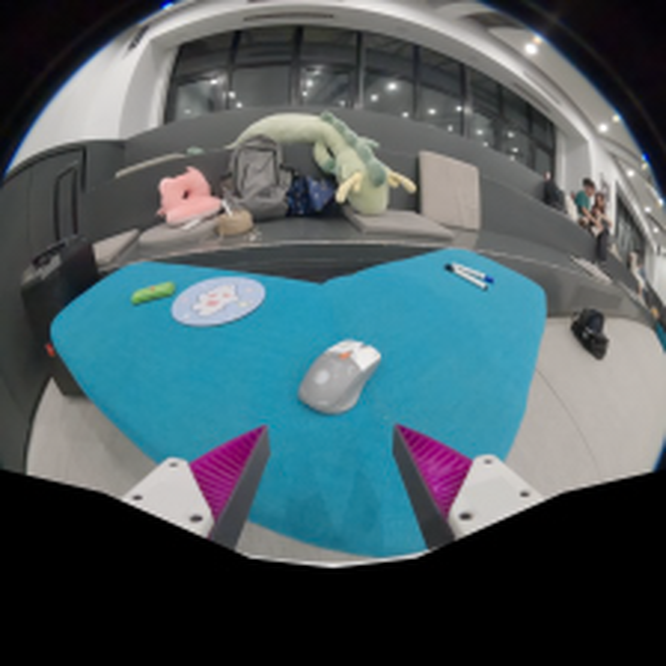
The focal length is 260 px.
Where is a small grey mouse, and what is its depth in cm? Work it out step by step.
Location: (337, 379)
Endpoints: (316, 362), (360, 388)
Span in pixels = √((360 − 316)² + (388 − 362)²) = 51 px
Physical span ≈ 5.9 cm
Depth = focal length × physical span / span in pixels = 260 × 5.9 / 51 = 30.1 cm
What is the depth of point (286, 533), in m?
0.187
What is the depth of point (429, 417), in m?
0.287
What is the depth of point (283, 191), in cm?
107.7
